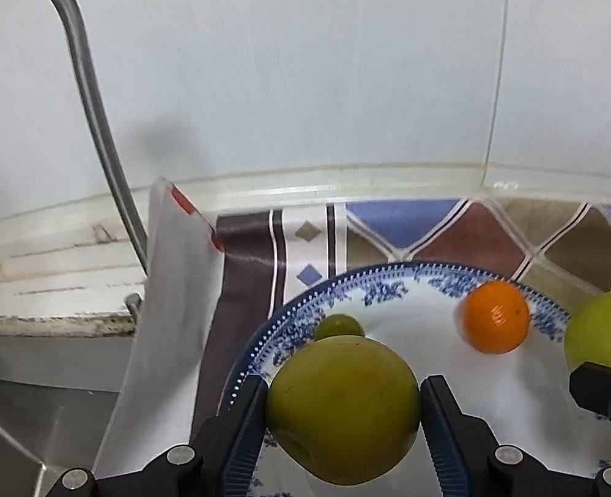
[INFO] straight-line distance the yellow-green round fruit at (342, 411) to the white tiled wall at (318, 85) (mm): 198
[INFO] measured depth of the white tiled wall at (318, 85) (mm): 226
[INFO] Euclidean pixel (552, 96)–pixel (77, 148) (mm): 355
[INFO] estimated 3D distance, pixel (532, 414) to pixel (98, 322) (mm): 299
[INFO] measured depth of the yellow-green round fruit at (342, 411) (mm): 94
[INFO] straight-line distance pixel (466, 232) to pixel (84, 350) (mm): 294
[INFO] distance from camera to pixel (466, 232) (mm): 246
